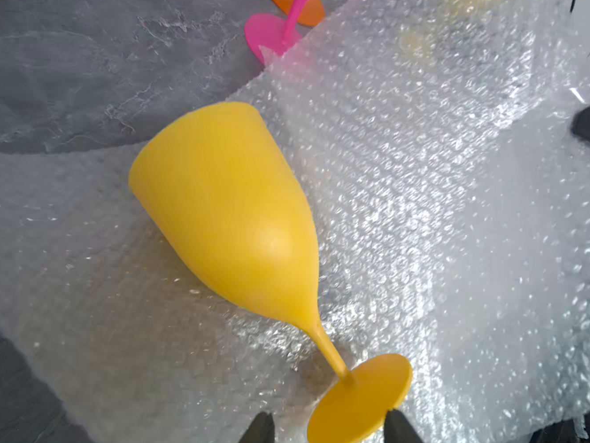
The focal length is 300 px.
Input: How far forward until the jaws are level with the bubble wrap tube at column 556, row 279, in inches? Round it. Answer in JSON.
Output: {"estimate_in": 4}
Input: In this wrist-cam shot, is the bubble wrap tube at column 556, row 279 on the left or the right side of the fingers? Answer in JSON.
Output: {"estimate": "right"}
